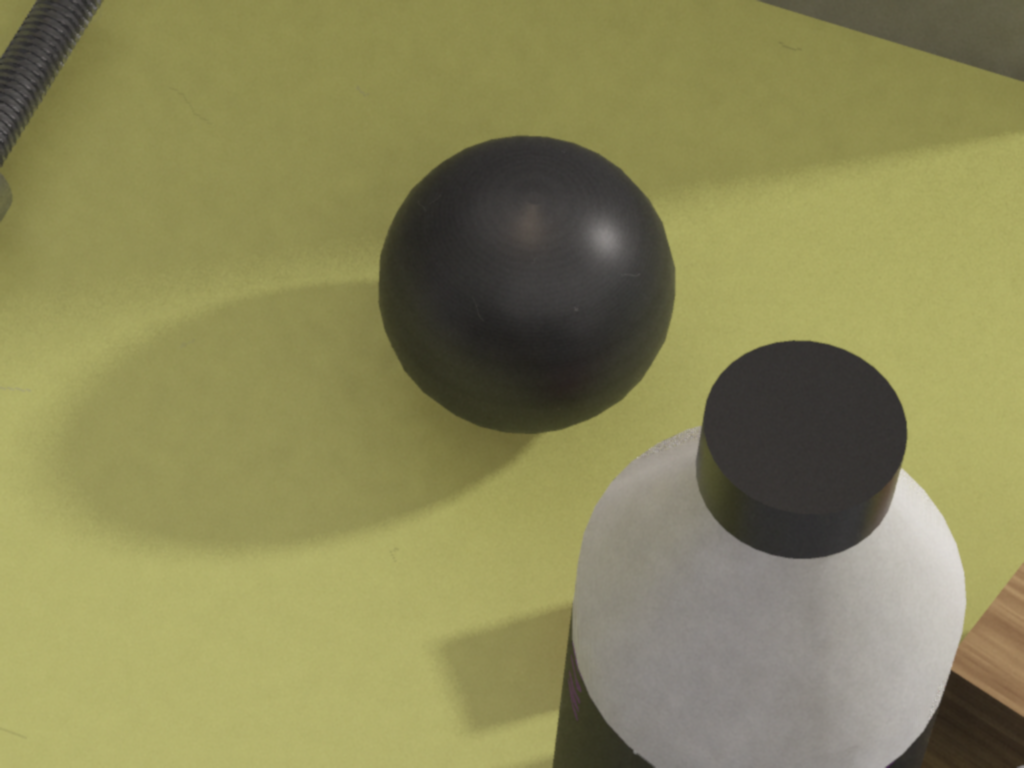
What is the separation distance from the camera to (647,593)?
21.83 inches

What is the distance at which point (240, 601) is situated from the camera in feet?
2.252

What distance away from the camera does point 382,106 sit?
750 mm

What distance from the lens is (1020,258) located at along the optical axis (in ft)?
2.419

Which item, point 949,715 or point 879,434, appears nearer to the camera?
point 879,434

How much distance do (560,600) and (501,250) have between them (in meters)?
0.070

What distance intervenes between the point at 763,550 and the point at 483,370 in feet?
0.478

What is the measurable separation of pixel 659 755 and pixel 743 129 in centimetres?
21.7

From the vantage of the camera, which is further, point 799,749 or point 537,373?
point 537,373

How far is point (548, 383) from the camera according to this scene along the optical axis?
67.3 centimetres

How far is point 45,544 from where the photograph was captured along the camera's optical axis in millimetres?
691

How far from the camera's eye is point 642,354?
0.681 meters

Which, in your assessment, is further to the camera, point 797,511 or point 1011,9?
point 1011,9

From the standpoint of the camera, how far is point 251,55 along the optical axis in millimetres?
756

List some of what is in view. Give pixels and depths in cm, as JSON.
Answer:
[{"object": "ball", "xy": [526, 284], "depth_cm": 66.5}]

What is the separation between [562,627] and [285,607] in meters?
0.052

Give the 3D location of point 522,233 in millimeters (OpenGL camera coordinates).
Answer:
(2, 28, -667)

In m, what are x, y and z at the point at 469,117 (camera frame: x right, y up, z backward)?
(-0.009, 0.055, -0.750)
